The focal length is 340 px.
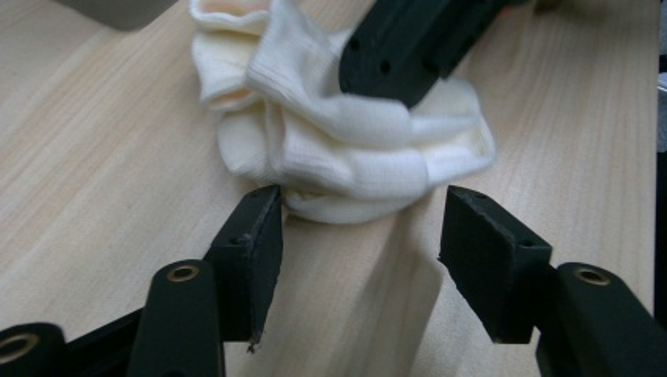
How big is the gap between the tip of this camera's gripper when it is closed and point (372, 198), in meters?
0.025

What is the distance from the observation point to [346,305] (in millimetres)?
106

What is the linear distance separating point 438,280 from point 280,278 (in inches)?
2.00

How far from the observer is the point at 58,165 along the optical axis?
0.115 meters

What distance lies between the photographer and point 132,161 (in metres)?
0.118

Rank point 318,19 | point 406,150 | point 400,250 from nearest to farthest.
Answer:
point 406,150
point 400,250
point 318,19

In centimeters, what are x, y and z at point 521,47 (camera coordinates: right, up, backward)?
(8.8, 6.6, -15.9)

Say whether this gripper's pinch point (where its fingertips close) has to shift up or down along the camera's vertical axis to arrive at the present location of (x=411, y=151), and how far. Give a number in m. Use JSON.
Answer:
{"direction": "up", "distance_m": 0.017}

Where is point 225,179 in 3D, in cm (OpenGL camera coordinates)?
(-3.7, 0.3, -11.8)

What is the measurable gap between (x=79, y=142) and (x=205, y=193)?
49mm

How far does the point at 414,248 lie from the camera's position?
11.5cm

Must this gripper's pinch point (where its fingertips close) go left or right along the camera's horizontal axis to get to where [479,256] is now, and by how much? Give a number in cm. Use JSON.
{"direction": "right", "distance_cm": 2.3}

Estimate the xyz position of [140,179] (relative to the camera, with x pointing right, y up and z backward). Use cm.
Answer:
(-6.6, 0.3, -11.5)

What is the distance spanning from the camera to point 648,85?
15.6cm

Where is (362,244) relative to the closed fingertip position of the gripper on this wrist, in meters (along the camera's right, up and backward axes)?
(0.000, -0.011, 0.000)

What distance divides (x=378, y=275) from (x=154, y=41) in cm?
12.9

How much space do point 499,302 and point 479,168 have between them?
36mm

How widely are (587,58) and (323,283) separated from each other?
0.162 m

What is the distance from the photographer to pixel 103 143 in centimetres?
11.9

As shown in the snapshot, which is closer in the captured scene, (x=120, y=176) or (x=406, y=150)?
(x=406, y=150)

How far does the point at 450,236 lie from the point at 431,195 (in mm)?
36

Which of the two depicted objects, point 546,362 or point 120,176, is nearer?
point 546,362

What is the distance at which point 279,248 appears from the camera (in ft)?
0.294

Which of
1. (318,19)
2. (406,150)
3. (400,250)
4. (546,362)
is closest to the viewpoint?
(546,362)

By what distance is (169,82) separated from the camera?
0.435 ft

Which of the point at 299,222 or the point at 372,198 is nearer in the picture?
the point at 372,198

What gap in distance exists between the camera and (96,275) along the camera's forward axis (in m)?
0.102
